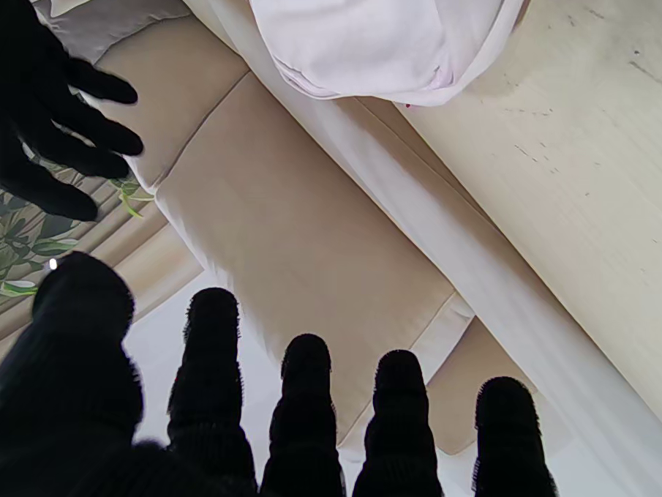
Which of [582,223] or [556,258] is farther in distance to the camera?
[556,258]

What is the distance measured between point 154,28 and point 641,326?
0.679 m

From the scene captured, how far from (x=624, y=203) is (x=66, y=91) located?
34.7cm

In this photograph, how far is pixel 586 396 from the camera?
399 millimetres

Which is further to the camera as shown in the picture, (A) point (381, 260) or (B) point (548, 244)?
(A) point (381, 260)

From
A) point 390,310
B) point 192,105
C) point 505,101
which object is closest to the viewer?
point 505,101

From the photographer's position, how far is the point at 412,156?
1.531 feet

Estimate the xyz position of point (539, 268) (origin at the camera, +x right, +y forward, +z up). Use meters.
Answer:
(0.222, 0.432, -0.021)

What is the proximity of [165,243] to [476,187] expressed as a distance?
0.396m

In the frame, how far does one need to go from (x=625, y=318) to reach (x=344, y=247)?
27.1 cm

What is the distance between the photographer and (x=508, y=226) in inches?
17.19

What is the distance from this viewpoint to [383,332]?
0.438 meters

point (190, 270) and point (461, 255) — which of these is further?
point (190, 270)

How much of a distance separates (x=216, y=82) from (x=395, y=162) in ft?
0.862

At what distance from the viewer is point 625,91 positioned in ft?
0.663

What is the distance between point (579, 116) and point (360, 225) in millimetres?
262

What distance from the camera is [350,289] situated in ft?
1.498

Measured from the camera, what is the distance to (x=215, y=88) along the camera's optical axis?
0.527 meters

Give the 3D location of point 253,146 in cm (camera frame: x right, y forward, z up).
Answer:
(-9.9, 50.8, 12.9)

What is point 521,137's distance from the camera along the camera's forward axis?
309 millimetres

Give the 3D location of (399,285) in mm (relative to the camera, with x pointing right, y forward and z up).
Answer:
(76, 447, -41)

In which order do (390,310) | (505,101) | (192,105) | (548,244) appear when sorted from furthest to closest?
(192,105) > (390,310) > (548,244) > (505,101)

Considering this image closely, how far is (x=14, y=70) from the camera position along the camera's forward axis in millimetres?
214
